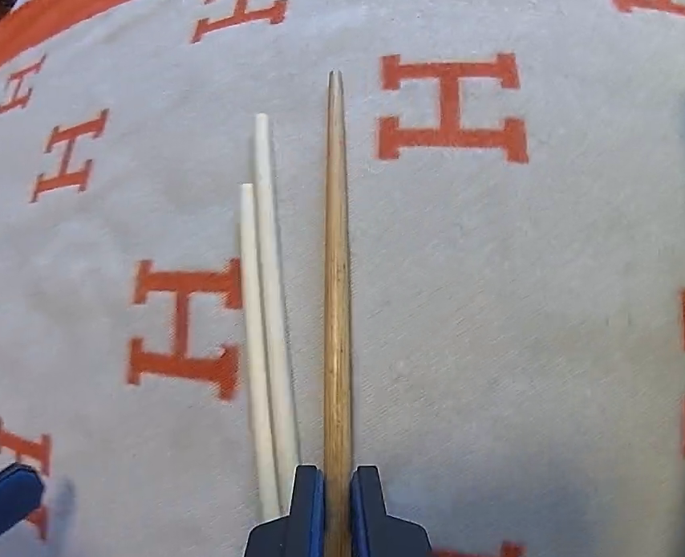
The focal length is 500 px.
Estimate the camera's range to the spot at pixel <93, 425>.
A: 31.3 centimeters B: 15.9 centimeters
B
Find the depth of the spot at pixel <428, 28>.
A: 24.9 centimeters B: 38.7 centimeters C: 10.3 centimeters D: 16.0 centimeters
D
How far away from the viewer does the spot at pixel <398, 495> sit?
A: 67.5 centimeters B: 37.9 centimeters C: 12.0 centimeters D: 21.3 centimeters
C
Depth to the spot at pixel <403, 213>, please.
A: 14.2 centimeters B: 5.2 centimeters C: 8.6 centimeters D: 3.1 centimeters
A
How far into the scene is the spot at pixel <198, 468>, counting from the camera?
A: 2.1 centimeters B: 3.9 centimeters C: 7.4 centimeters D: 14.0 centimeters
D
